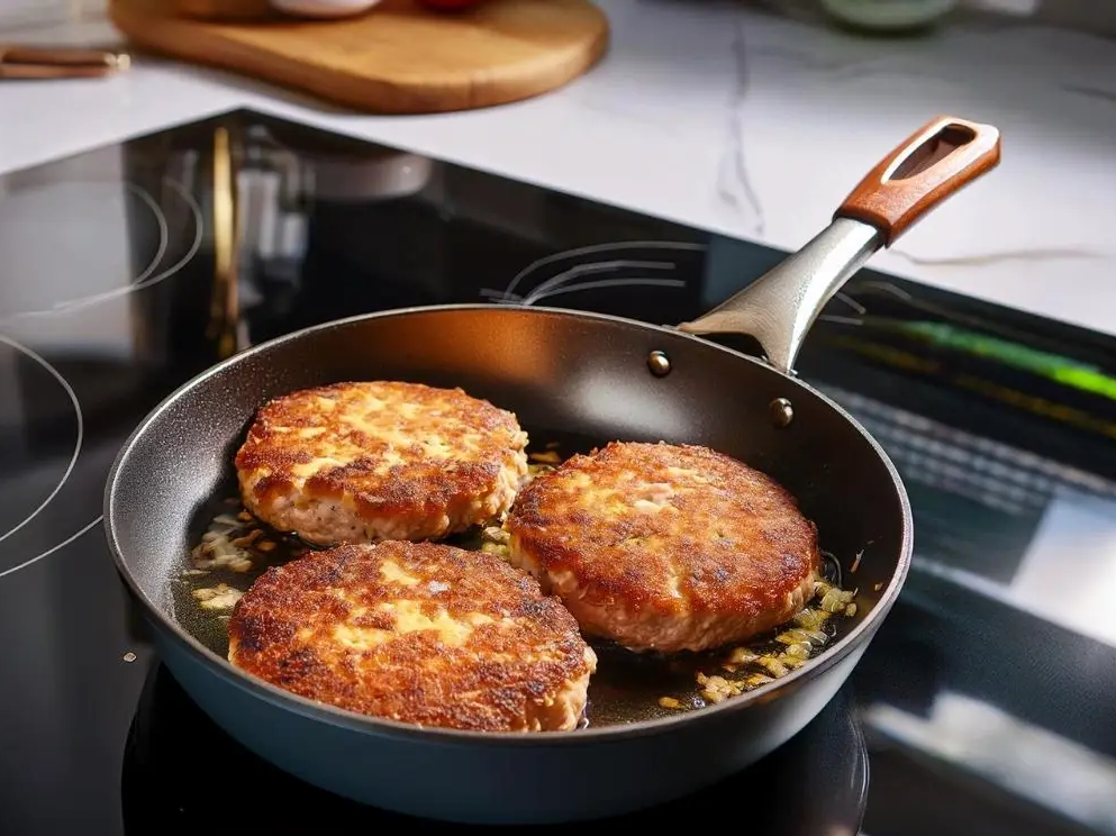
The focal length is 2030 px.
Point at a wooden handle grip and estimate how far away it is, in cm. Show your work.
Location: (922, 174)
Opposite edges: (840, 217), (995, 128)
Span in the image = √((995 - 840)² + (217 - 128)²) = 179 px
Physical span ≈ 6.6 cm
Distance = focal length · physical span / span in the image = 2030 · 6.6 / 179 = 74.8 cm
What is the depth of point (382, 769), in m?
0.539
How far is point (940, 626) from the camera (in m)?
0.657
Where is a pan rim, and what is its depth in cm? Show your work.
Location: (480, 735)
Opposite edges: (109, 539), (905, 580)
Span in the image = √((905 - 109)² + (580 - 539)²) = 797 px
Physical span ≈ 21.0 cm
Distance = focal length · physical span / span in the image = 2030 · 21.0 / 797 = 53.5 cm
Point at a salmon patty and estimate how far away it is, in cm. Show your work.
Location: (415, 637)
Opposite edges: (234, 608), (593, 668)
Span in the image = √((593 - 234)² + (668 - 608)²) = 364 px
Physical span ≈ 10.6 cm
Distance = focal length · physical span / span in the image = 2030 · 10.6 / 364 = 59.1 cm
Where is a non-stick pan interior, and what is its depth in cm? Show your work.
Location: (544, 398)
Opposite edges: (151, 419), (879, 452)
Span in the image = √((879 - 151)² + (452 - 419)²) = 729 px
Physical span ≈ 26.0 cm
Distance = focal length · physical span / span in the image = 2030 · 26.0 / 729 = 72.4 cm
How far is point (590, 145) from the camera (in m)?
1.012
